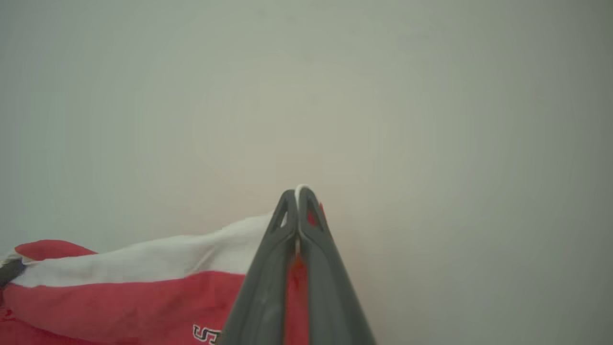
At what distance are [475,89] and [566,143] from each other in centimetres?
9.5

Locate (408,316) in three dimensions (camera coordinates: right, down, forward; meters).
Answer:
(0.100, 0.125, 0.230)

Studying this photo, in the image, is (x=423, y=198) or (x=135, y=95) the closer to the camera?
(x=423, y=198)

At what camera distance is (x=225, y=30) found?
0.24 metres

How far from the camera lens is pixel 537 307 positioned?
22.1cm

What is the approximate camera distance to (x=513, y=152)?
0.21m

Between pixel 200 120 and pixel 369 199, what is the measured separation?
0.657 feet

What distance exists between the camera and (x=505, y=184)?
219mm

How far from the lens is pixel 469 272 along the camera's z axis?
0.23m

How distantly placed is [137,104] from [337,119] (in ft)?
0.77

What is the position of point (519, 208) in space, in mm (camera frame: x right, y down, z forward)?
(205, 18, 221)

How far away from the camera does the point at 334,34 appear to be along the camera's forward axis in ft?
0.74

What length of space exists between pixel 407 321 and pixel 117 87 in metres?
0.42

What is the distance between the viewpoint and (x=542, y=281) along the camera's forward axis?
8.73 inches

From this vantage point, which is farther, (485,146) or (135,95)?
(135,95)

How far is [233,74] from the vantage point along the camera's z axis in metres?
0.25

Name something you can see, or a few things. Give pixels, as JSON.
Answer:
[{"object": "garment", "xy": [144, 297]}]
